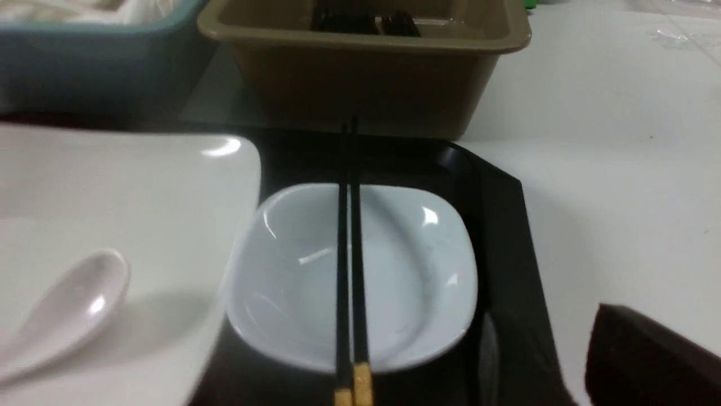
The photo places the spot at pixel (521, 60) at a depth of 547 millimetres.
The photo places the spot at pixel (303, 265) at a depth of 297 millimetres.
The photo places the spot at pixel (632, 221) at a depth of 349 millimetres.
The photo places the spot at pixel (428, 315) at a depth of 255 millimetres.
